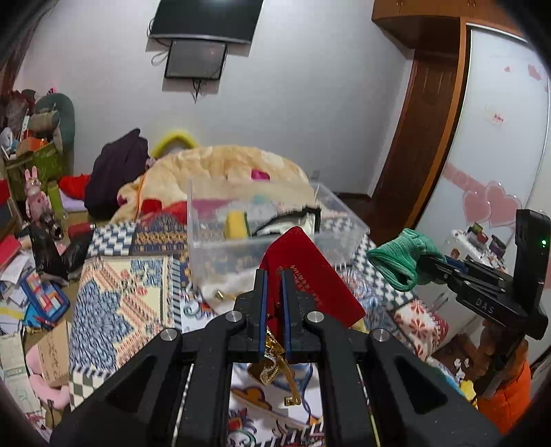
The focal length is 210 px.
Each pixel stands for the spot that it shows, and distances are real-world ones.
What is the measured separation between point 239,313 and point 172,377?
3.7cm

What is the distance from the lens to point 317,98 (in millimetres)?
1567

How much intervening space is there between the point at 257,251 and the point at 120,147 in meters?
0.881

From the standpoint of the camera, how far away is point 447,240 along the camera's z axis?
71.1 cm

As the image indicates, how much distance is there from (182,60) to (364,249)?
1.502 meters

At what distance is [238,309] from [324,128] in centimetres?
195.8

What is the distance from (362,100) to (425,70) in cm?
91.2

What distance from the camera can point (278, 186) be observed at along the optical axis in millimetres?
387

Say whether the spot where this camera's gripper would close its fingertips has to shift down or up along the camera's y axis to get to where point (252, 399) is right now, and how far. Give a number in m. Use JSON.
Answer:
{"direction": "down", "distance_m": 0.134}

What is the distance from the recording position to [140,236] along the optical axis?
0.299 meters

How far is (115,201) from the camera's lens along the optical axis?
0.611 meters

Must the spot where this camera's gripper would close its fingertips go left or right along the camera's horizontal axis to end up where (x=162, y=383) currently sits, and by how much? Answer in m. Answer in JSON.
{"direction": "left", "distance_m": 0.032}

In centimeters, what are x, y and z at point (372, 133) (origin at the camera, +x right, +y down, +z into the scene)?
(103.8, -96.0, 197.0)

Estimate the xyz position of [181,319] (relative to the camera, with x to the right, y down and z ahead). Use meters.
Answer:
(-0.108, 0.111, 0.205)

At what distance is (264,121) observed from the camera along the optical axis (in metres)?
1.556

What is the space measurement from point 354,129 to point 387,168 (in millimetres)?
638

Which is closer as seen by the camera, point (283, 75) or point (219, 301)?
point (219, 301)

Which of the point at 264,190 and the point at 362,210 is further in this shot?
the point at 362,210

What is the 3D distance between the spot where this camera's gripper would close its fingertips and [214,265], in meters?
0.125

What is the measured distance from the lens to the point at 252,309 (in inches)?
3.20

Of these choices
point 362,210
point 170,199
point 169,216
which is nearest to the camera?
point 169,216

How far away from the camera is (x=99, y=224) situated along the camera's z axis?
62.3 cm

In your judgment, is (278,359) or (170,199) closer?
(278,359)

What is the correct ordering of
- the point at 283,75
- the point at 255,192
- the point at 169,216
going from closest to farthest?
the point at 255,192
the point at 169,216
the point at 283,75

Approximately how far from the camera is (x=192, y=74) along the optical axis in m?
1.083

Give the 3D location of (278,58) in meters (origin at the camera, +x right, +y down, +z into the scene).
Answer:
(0.021, -1.253, 1.261)

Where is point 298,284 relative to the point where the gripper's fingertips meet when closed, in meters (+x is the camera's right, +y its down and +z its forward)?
(0.014, 0.003, -0.007)
